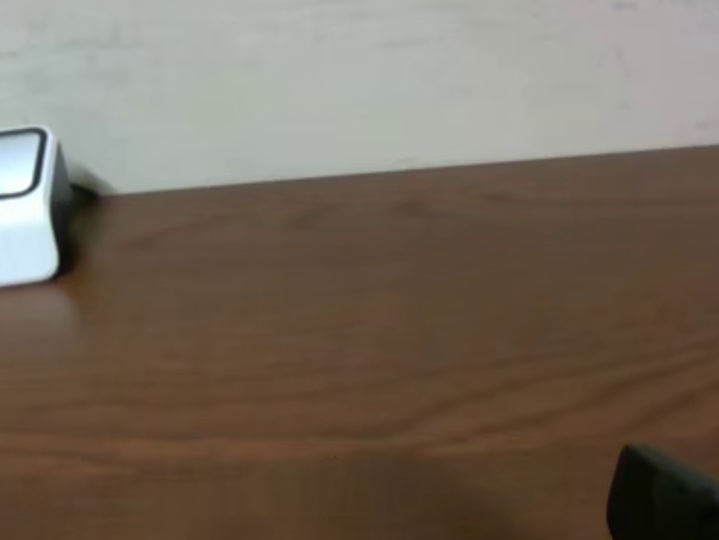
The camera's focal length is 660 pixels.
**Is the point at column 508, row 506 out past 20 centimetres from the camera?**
Yes

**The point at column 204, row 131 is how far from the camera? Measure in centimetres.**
Approximately 56.8 centimetres

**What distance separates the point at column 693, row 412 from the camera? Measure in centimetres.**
Approximately 33.4 centimetres

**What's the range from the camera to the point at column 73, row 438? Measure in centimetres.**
Approximately 32.4 centimetres

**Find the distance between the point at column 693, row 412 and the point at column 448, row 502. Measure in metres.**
Approximately 0.133 metres

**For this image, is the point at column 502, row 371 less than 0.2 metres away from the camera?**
No

